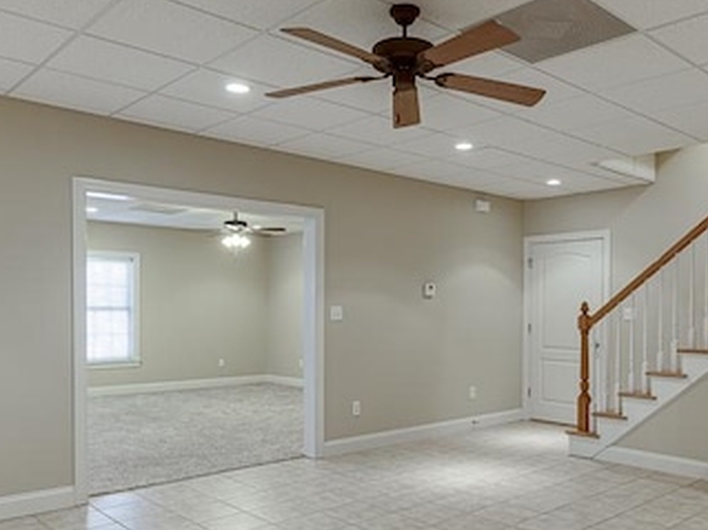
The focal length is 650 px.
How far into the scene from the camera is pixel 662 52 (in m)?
3.43

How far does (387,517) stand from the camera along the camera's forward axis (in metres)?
4.19

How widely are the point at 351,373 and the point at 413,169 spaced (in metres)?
2.07

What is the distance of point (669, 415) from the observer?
5.35 m

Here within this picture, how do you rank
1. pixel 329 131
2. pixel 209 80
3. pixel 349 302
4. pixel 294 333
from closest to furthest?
pixel 209 80, pixel 329 131, pixel 349 302, pixel 294 333

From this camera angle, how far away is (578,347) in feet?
24.2

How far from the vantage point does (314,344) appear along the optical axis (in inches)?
234

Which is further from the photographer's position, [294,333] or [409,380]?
[294,333]

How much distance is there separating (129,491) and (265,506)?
116 centimetres

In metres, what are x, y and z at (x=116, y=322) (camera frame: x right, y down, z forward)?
(-3.66, 0.93, 10.41)

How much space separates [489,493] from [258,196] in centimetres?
306

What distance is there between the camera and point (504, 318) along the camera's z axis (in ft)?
25.3

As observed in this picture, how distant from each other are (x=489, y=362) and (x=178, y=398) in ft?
16.1

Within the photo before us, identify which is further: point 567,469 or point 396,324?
point 396,324

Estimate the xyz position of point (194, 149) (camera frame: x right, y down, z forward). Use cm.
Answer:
(-123, -88, 531)

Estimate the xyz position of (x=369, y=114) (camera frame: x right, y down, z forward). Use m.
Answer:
(0.12, -1.02, 4.60)

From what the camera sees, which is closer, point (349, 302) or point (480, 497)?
point (480, 497)

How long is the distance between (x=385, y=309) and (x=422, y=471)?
5.69 ft

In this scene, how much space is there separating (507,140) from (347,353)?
7.96 feet

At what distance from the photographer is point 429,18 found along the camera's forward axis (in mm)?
3124

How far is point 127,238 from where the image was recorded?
10489mm

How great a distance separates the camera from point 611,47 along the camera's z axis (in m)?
3.40

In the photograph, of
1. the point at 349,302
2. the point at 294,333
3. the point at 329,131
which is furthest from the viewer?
the point at 294,333
